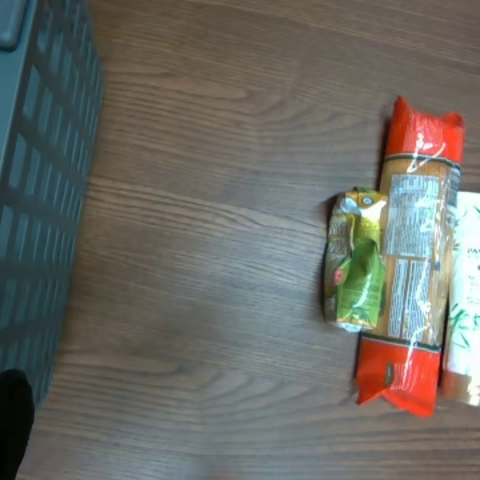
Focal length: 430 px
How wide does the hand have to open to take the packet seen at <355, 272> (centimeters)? ~5.4 cm
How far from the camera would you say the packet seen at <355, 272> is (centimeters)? ~39.1 cm
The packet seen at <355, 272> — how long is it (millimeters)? ~128 mm
